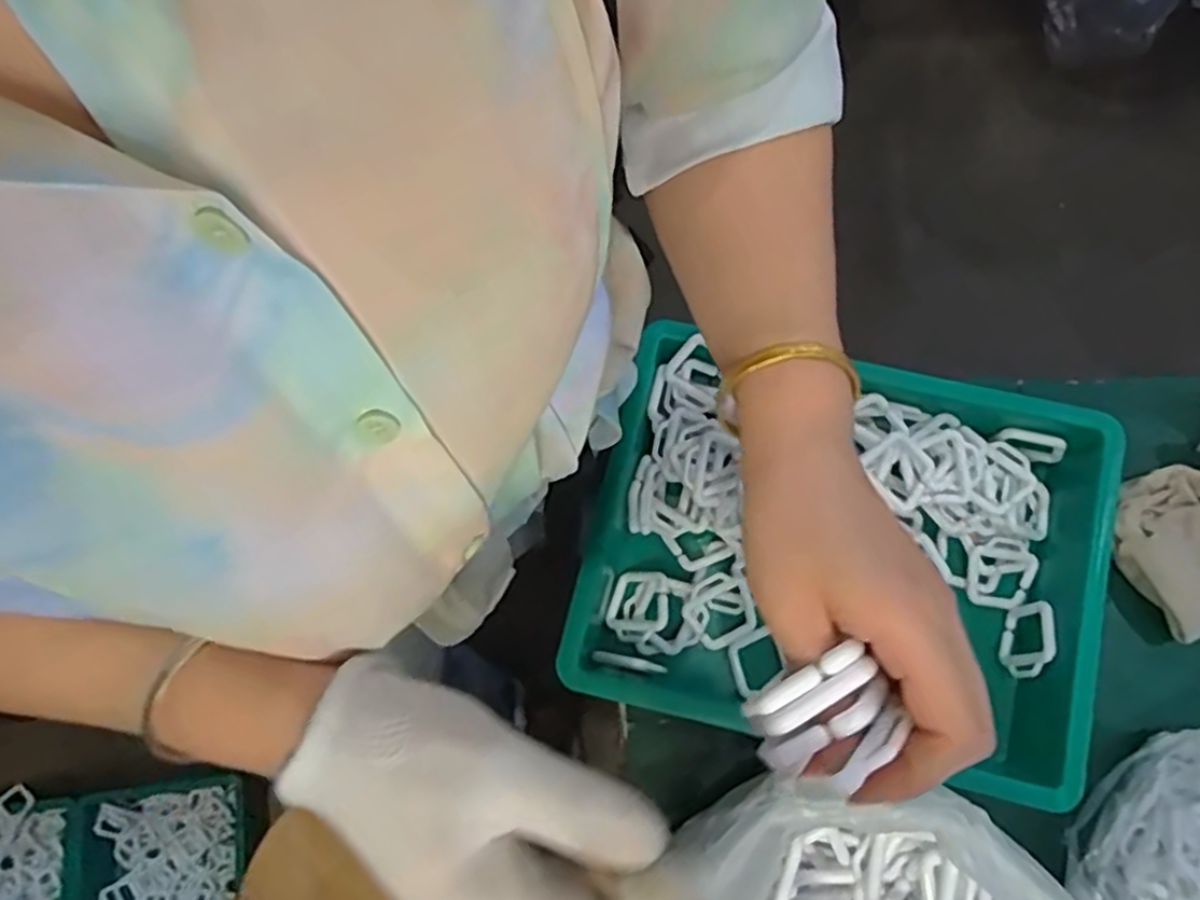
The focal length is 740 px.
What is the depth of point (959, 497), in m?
0.497
